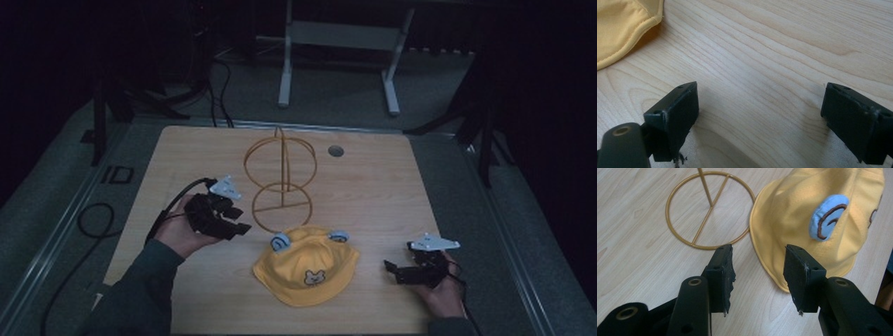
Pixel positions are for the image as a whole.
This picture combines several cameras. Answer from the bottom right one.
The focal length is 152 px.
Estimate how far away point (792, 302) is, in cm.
22.6
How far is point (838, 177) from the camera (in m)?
0.16
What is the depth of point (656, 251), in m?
0.24
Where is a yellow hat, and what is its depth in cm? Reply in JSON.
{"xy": [813, 220], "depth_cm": 13.3}
